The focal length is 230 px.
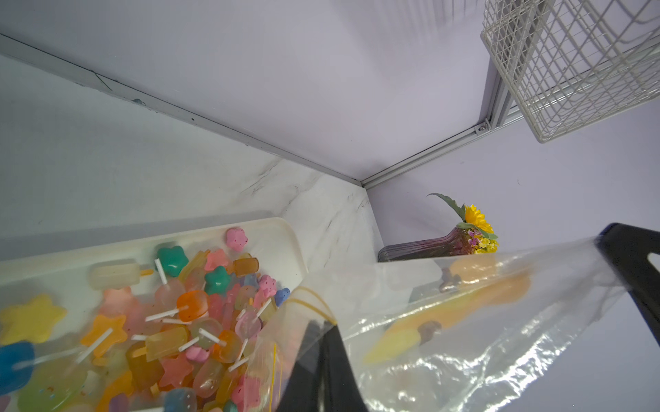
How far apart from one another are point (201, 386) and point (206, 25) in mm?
280

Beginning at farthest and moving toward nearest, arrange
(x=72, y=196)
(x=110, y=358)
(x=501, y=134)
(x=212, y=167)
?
1. (x=501, y=134)
2. (x=212, y=167)
3. (x=72, y=196)
4. (x=110, y=358)

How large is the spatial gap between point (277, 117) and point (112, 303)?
290mm

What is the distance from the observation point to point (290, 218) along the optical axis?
364 millimetres

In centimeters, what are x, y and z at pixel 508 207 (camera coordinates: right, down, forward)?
(49.0, 1.2, 61.6)

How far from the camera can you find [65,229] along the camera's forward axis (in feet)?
0.50

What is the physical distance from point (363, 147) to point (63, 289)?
1.735ft

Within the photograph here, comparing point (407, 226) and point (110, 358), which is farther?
point (407, 226)

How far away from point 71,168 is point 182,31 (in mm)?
141

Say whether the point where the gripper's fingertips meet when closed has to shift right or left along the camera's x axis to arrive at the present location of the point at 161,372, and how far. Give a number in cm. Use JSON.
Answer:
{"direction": "left", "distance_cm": 11.0}

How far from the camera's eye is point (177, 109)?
0.906 ft

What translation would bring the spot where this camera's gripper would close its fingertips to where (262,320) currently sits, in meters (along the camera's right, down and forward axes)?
(-0.060, 0.056, 0.128)

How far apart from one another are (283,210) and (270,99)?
0.15 m

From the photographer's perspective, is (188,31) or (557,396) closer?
(188,31)

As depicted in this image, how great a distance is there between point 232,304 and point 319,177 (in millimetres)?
331

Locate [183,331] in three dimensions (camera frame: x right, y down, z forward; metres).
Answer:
(-0.104, 0.088, 0.171)

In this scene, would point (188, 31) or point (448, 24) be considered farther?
point (448, 24)

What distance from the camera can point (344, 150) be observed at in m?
0.55

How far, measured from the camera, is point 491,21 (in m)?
0.31

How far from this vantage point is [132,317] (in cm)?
15.8

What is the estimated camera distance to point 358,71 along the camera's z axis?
327 millimetres

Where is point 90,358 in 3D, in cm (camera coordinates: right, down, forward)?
(-13.6, 8.4, 13.4)

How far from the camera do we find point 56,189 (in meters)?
0.16

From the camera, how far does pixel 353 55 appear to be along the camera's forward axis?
0.30 m

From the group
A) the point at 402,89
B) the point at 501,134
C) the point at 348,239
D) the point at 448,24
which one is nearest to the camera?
the point at 448,24

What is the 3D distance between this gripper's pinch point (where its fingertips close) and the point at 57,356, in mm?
151

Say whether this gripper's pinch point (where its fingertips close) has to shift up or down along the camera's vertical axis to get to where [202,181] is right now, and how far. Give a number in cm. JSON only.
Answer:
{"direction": "up", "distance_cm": 7.3}
